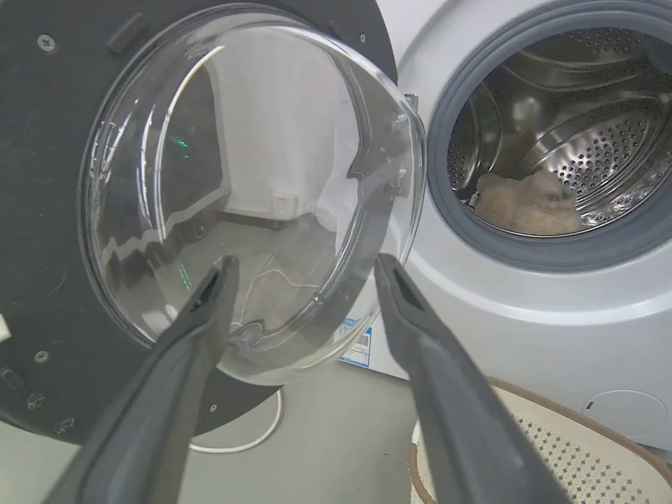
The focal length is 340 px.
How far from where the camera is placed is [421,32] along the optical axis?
16.39 inches

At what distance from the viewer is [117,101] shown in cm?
18.1

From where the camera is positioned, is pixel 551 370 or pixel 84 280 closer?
pixel 84 280

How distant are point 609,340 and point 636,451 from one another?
0.473ft

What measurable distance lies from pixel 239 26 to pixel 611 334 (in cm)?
60.8

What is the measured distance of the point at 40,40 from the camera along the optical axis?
15.0 centimetres

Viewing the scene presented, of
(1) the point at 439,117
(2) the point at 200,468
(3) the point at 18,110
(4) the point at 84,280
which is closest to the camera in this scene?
(3) the point at 18,110

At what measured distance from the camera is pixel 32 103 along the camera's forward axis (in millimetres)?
155

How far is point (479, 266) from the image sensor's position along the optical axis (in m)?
0.55

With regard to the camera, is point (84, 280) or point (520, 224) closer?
point (84, 280)

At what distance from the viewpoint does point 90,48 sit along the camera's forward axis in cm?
16.6

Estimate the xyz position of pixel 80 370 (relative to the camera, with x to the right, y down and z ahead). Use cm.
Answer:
(-16.6, 7.8, 20.9)

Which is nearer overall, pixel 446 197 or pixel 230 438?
pixel 446 197

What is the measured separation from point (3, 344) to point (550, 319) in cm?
62.6

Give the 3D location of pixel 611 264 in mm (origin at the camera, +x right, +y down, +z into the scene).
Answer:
(375, 18, 482)

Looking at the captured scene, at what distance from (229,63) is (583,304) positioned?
564 mm

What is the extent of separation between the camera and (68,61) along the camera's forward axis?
0.528 ft

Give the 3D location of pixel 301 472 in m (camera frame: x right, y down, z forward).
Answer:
(-0.058, 0.368, 0.569)

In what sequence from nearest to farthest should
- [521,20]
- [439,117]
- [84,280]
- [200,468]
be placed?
1. [84,280]
2. [521,20]
3. [439,117]
4. [200,468]

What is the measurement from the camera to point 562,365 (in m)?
0.56

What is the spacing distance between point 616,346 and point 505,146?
1.547 ft

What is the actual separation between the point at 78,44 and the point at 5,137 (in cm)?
6.0

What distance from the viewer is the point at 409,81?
45.3 centimetres
